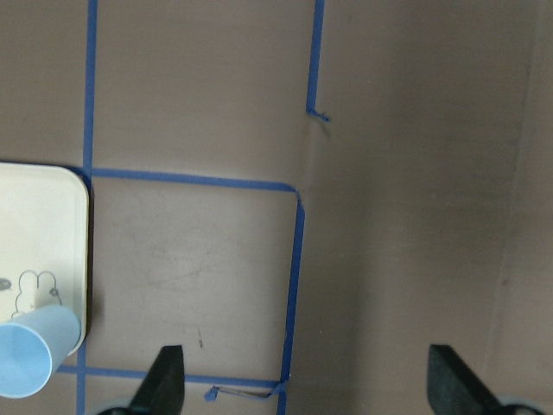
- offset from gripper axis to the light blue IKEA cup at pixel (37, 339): 0.27 m left / 0.11 m down
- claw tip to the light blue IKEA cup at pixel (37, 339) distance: 0.40 m
